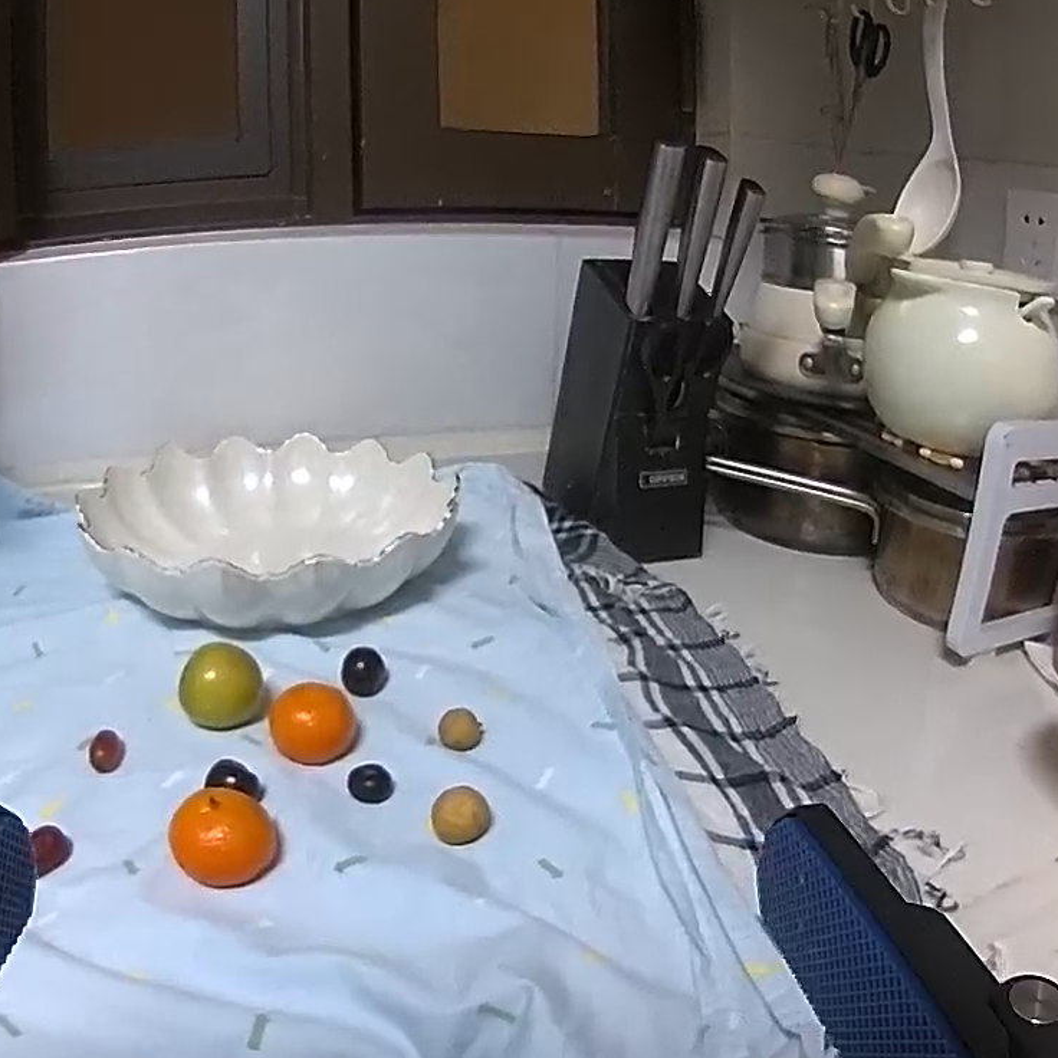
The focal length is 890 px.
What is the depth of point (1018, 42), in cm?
52.7
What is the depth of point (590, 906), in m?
0.348
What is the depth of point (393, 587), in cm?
59.0
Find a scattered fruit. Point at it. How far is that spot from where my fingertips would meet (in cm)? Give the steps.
Where the fingertips would meet: at (404, 788), depth ~ 12.9 cm
Scattered fruit: at (220, 838), depth ~ 36.2 cm
Forward = object depth - fingertip depth = 36.2 - 12.9 = 23.3 cm
Right of the fingertips ~ -7.7 cm
Down from the fingertips ~ 9.0 cm
Total distance = sqrt(forward**2 + right**2 + down**2) = sqrt(23.3**2 + (-7.7)**2 + 9.0**2) = 26.1 cm
